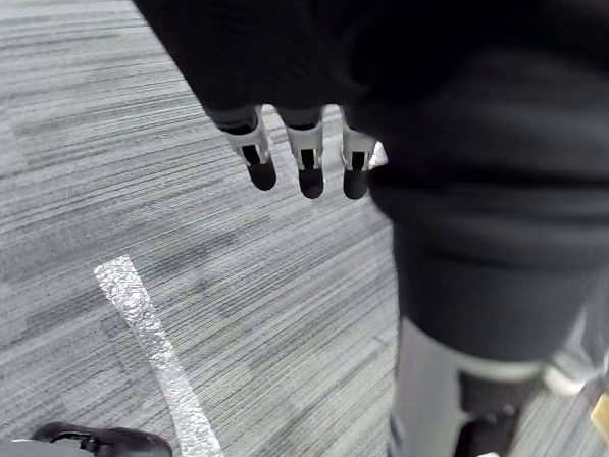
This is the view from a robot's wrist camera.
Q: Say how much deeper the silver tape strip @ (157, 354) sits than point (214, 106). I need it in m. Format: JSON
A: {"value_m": 0.397}
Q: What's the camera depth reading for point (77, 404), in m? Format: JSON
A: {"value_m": 0.435}
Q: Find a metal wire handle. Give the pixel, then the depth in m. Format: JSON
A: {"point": null, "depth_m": null}
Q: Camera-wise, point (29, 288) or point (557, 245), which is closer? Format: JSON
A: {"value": "point (557, 245)"}
